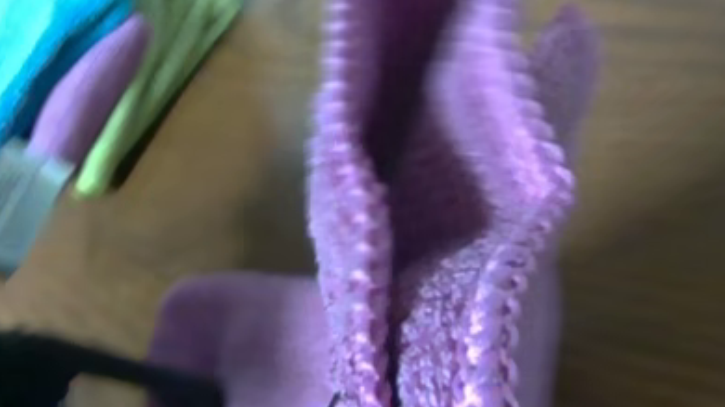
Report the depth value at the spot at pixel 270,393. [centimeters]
23 cm
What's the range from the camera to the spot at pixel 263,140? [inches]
13 in
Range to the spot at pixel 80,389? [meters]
0.32 m
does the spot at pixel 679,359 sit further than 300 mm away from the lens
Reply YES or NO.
NO
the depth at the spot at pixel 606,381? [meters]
0.18 m
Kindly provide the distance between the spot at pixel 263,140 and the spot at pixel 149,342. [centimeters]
12 cm
